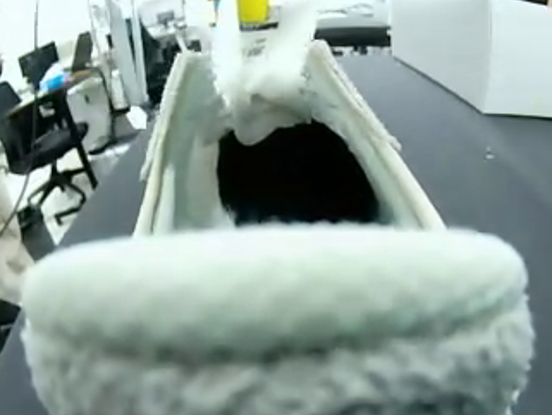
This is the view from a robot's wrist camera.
Give the 3D distance separating pixel (x=86, y=224) and pixel (x=61, y=31).
Answer: 205.2 inches
Give the 3D distance separating pixel (x=547, y=138) and pixel (x=131, y=121).
Answer: 75.0 inches
Give the 3D distance separating pixel (x=415, y=31) and pixel (x=528, y=188).
Answer: 16.0 inches
What's the z-distance of pixel (x=131, y=121) from the camera?
Answer: 72.2 inches
